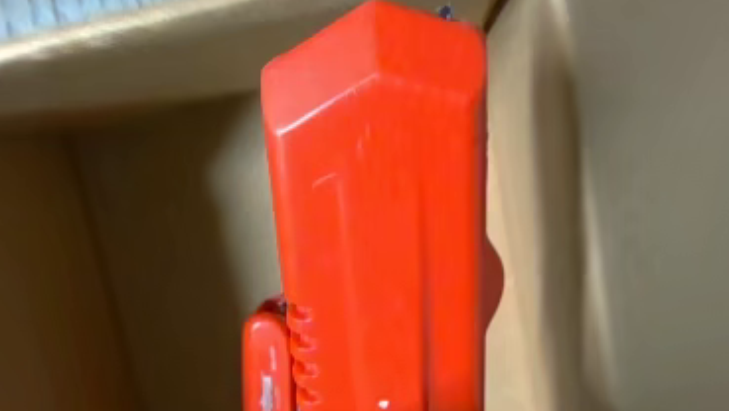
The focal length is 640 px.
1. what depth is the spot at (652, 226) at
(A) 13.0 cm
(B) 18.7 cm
(B)
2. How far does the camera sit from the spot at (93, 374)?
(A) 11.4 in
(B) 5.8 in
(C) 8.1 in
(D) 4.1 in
(C)
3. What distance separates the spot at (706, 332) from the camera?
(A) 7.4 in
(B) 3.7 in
(A)
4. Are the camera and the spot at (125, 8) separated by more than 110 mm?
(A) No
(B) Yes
(B)
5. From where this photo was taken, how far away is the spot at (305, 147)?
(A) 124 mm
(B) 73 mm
(B)
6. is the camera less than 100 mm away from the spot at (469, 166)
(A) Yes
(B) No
(A)
